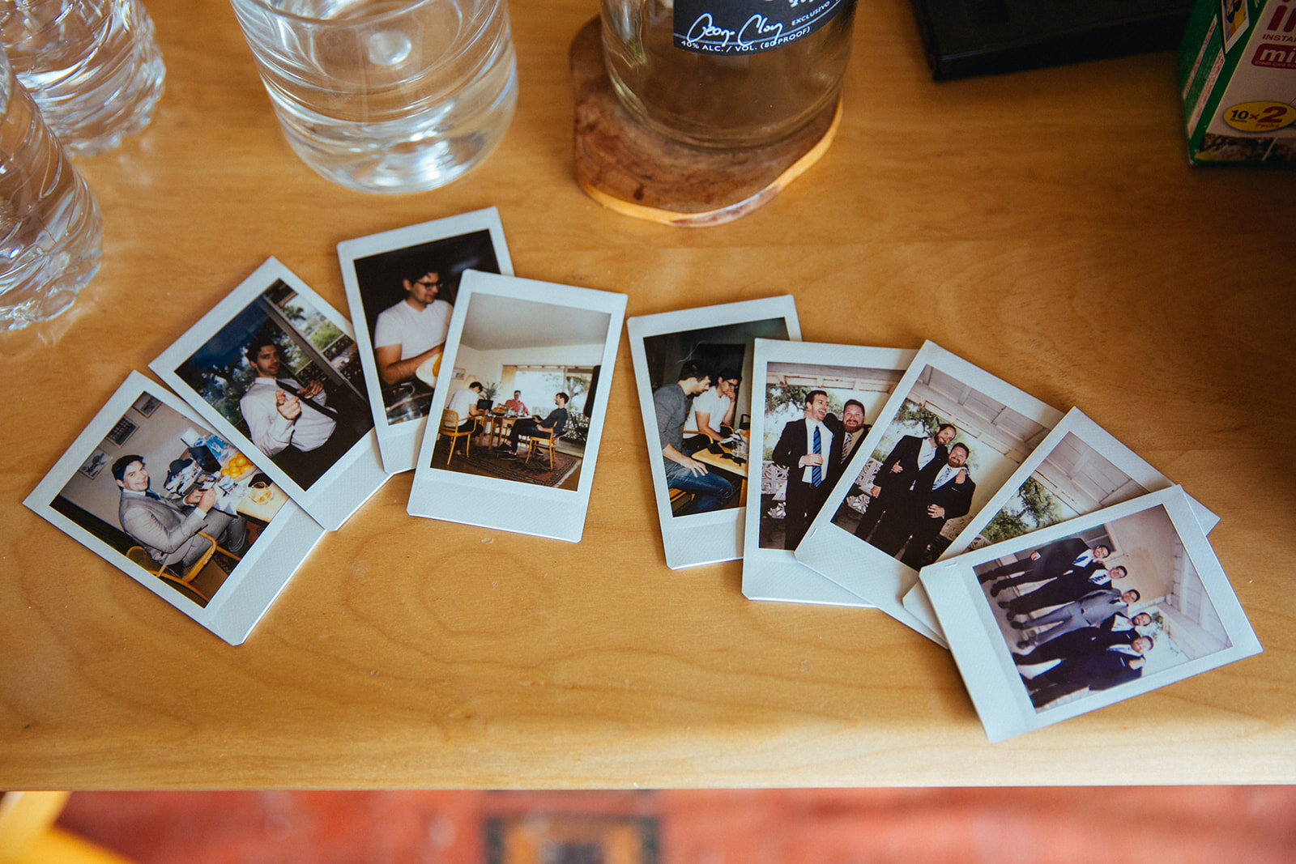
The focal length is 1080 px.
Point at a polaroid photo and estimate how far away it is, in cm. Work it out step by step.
Position in the image: (1088, 613)
Edge pixels: (950, 647), (1228, 579)
Apparent size = √((1228 - 950)² + (647 - 579)²) = 286 px
True size ≈ 8.6 cm
Distance from the camera = focal length × true size / apparent size = 1080 × 8.6 / 286 = 32.5 cm
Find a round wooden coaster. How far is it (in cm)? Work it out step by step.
Position in the image: (671, 162)
Edge pixels: (574, 125), (782, 188)
Apparent size = √((782 - 574)² + (188 - 125)²) = 217 px
True size ≈ 7.6 cm
Distance from the camera = focal length × true size / apparent size = 1080 × 7.6 / 217 = 37.8 cm
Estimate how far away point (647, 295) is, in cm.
37.4
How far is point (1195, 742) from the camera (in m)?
0.316
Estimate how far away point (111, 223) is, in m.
0.389
